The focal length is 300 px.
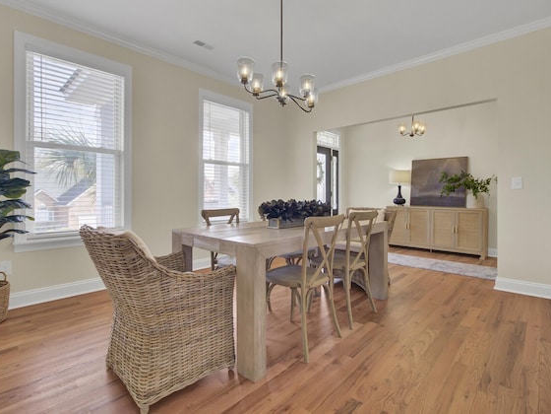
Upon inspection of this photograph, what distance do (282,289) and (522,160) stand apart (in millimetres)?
2869

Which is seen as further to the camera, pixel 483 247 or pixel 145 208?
pixel 483 247

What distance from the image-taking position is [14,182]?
7.56ft

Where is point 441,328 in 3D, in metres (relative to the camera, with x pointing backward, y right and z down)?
(-2.40, 1.27, 0.94)

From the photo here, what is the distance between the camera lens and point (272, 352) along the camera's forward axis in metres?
2.01

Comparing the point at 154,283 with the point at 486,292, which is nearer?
the point at 154,283

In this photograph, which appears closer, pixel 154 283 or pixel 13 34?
pixel 154 283

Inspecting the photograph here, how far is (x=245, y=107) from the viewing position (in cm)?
471

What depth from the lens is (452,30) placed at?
325 cm

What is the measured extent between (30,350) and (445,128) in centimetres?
661

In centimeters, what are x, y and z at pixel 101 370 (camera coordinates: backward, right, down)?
(-176, -103, 97)

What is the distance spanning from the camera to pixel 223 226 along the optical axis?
2.73m

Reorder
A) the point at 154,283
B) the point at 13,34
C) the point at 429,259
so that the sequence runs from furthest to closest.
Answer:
the point at 429,259, the point at 13,34, the point at 154,283

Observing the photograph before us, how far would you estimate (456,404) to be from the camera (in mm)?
1540

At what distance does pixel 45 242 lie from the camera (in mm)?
2802

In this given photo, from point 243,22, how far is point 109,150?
194 cm

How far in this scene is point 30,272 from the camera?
108 inches

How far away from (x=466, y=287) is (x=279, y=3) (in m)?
3.52

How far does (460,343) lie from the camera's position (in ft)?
7.11

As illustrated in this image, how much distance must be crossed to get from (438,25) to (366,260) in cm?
250

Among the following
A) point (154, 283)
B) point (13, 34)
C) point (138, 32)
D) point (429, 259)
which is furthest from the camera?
point (429, 259)

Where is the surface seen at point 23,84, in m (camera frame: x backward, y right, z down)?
(-2.64, -2.28, -1.11)

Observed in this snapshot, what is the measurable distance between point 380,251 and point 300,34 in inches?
95.7
